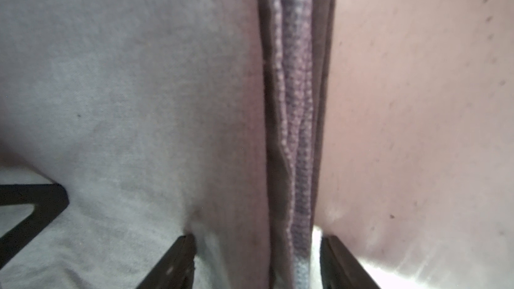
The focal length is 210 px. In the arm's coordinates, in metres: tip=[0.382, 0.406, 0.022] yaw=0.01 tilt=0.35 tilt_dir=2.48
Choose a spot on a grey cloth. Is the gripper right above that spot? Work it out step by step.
Grey cloth: at (119, 82)
Spot straight below the gripper: (267, 243)
Offset right in the picture ≈ -0.059 m
Offset up in the picture ≈ 0.069 m
Picture right, in the arm's axes = (cos(yaw), sin(yaw)) = (cos(0.01), sin(0.01)) = (1.000, 0.010)
Picture up, in the arm's axes = (-sin(yaw), cos(yaw)) = (-0.010, 1.000)
Move = offset right × picture right + offset up × picture up = -0.059 × (1.000, 0.010) + 0.069 × (-0.010, 1.000) = (-0.060, 0.068) m
Target = tip + move = (0.382, 0.406) + (-0.060, 0.068) = (0.322, 0.474) m
Length of the move = √((-0.060)² + 0.068²) = 0.091 m
Lined up (within 0.02 m)? 0.091 ≥ 0.02, so no
